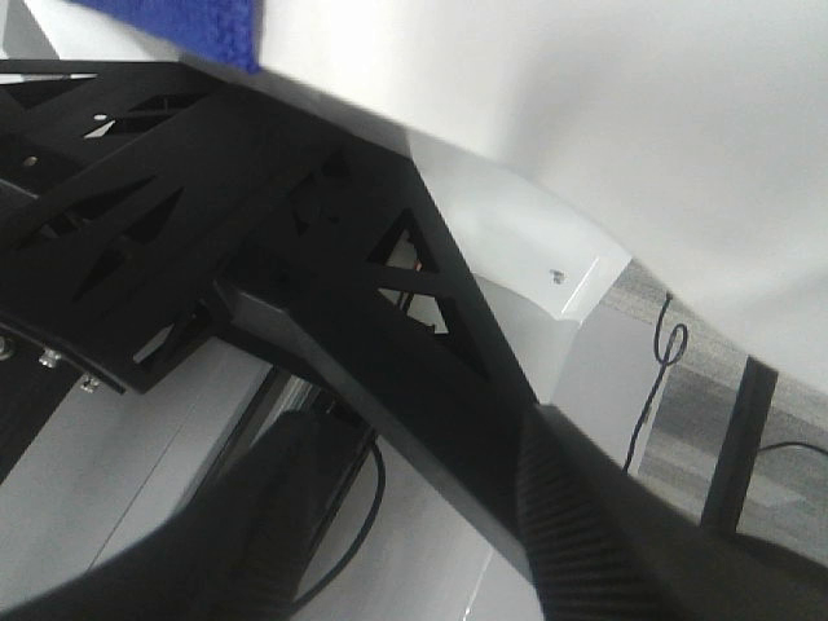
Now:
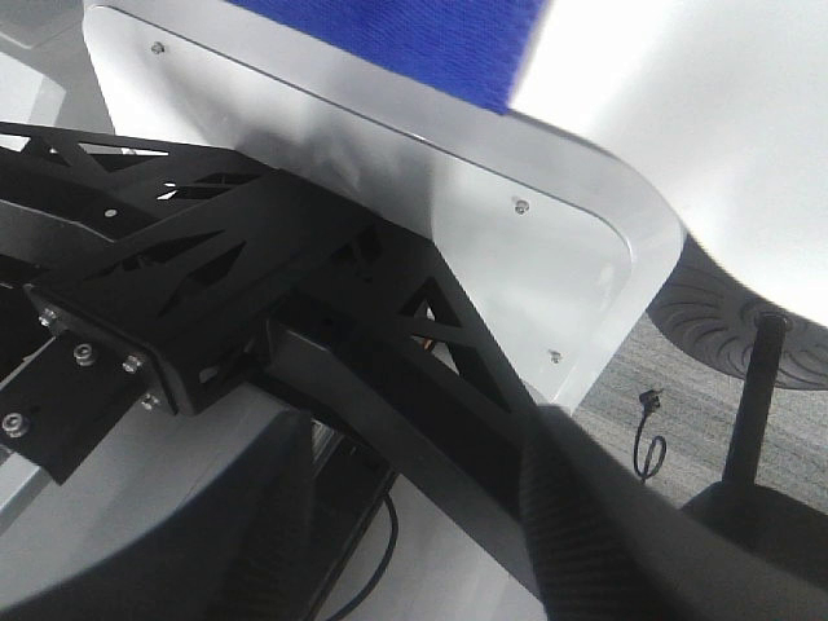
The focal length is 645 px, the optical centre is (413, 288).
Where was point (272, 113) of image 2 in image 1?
hidden
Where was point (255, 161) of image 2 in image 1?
[203, 74]
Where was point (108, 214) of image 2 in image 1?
[27, 162]
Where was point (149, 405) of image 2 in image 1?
[89, 389]
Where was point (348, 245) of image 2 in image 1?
[311, 175]
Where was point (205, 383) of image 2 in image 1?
[144, 362]
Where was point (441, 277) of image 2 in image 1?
[419, 206]
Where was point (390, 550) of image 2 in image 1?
[377, 505]
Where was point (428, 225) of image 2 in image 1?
[405, 142]
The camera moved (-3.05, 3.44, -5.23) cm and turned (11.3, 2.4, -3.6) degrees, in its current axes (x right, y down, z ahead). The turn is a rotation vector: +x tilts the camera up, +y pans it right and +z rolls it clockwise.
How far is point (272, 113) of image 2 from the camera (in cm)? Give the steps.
In image 1: hidden, so can't triangulate
Estimated depth ~ 46.3 cm
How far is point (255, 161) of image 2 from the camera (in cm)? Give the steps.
In image 1: (203, 74)
Lens distortion: small
Corrected for the turn = (203, 74) rotated by (-11.3, -2.4, 3.6) degrees = (193, 193)
Disparity in x = 193 - 255 = -62 px
Pixels from centre = 193 - 413 = -220 px
Depth = (focal length * move right - pixels from centre * move ahead) / disparity = (645 * (-3.05) - (-220) * (-5.23)) / (-62) = (-1967.25 - 1150.6) / (-62) = -3117.85 / (-62) = 50.3 cm
